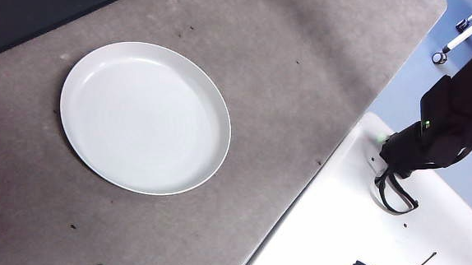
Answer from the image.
the pale round plate depth (from camera): 423 mm
true width of the pale round plate: 187 mm
